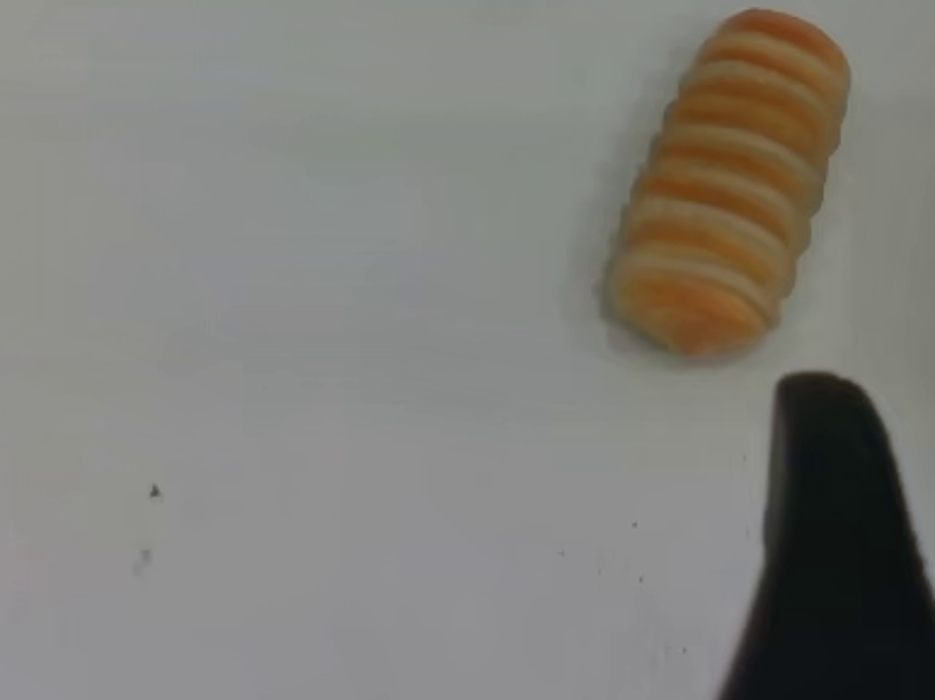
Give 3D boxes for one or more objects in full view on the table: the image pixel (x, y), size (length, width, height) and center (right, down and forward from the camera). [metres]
- orange bread roll: [718, 219]; [0.140, 0.061, 0.042]; [0.096, -0.059, 0.532] m

